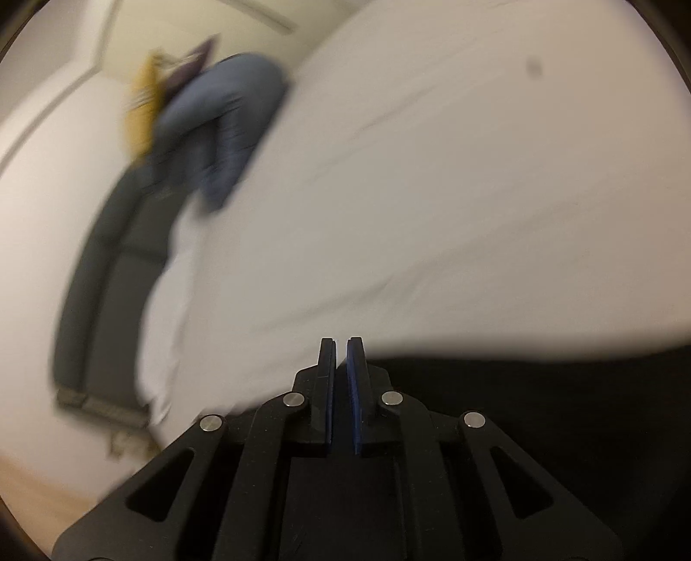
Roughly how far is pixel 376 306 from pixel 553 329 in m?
0.109

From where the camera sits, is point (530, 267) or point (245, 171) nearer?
point (530, 267)

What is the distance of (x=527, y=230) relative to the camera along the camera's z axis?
0.112 metres

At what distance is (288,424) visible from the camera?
0.073 metres

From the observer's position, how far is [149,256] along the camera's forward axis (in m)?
1.327

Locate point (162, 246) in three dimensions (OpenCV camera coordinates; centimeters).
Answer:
(-114.0, -21.5, 139.1)

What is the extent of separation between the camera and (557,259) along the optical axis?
96 mm

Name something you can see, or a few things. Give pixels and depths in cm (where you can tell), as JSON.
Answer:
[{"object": "yellow cushion", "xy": [144, 112]}, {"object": "dark grey sofa", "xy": [112, 276], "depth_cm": 114.3}]

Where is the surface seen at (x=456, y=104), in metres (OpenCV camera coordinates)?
(0.092, -0.146, 0.174)

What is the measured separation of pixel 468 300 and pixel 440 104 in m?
0.176

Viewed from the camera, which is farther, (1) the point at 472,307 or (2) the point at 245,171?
(2) the point at 245,171

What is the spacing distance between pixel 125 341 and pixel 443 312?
1.622 metres

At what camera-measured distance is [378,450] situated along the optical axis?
0.222ft

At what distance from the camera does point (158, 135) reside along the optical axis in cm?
58.2

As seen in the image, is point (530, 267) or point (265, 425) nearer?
point (265, 425)

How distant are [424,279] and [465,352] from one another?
5.1 centimetres

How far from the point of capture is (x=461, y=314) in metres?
0.127

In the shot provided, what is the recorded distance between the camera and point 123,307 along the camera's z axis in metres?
1.146
